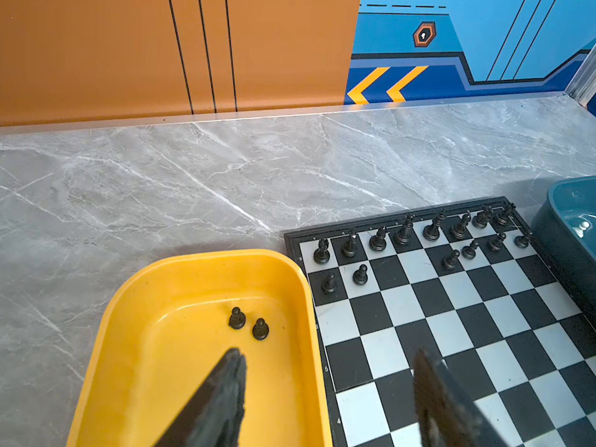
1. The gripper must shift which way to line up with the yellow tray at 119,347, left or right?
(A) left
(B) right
(A) left
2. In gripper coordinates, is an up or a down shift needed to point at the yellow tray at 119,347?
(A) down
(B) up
(A) down
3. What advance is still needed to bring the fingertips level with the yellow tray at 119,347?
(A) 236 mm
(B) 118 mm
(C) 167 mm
(B) 118 mm
